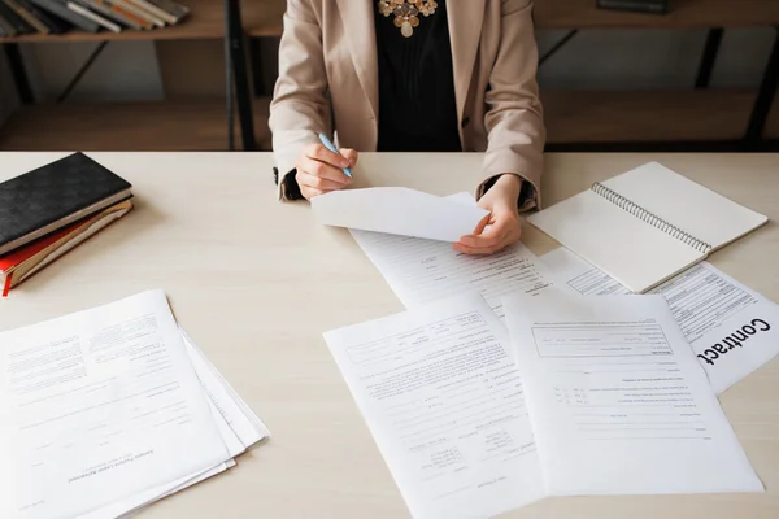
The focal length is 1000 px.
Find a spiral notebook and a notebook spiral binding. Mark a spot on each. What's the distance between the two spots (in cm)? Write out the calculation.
Spiral notebook: at (647, 225), depth ≈ 140.7 cm
Notebook spiral binding: at (649, 217), depth ≈ 141.3 cm
Difference in the image plane ≈ 1.2 cm
Depth difference = 141.3 − 140.7 = 0.6 cm
Straight-line distance = √(difference in the image plane² + depth difference²) = √(1.2² + 0.6²) = 1.3 cm
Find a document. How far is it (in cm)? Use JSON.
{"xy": [621, 400], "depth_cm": 116.4}
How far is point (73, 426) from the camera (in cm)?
113.9
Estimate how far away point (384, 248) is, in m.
1.381
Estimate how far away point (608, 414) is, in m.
1.150
